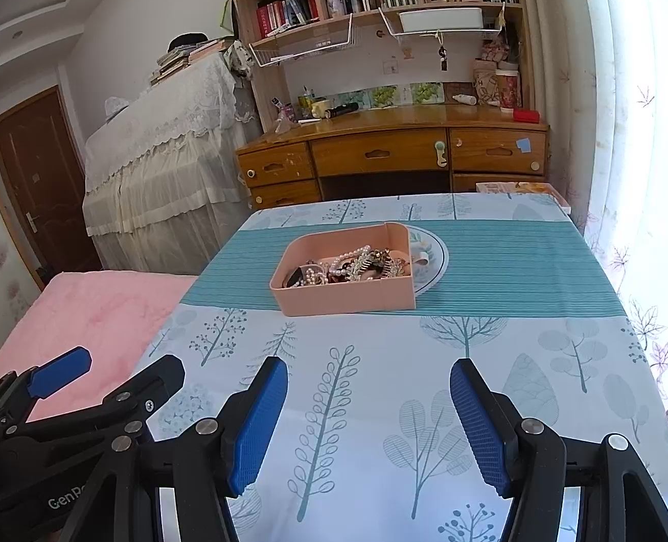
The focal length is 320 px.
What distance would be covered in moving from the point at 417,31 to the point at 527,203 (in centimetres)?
92.6

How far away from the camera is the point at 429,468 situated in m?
0.220

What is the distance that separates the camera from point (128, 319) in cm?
76.3

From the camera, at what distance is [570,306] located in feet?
1.012

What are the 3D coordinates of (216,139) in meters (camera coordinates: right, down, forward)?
(-0.549, -0.604, 1.297)

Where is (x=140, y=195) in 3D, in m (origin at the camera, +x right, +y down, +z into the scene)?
(-1.062, -0.414, 1.454)

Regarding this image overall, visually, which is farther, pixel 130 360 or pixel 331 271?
pixel 130 360

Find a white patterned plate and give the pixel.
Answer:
(432, 256)

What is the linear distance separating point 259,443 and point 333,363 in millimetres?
266

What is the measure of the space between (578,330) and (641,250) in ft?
1.242

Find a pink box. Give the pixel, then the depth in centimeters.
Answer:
[350, 299], 39.8 centimeters

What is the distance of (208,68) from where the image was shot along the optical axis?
3.830 feet

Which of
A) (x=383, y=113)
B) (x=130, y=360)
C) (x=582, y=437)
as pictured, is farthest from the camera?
(x=383, y=113)

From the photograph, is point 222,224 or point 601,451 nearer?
point 601,451

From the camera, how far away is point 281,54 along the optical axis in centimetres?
140.1

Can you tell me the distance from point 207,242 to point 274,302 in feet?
3.840

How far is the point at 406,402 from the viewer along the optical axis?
28.0 cm

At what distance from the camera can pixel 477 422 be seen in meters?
0.080

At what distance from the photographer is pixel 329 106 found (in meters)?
1.468
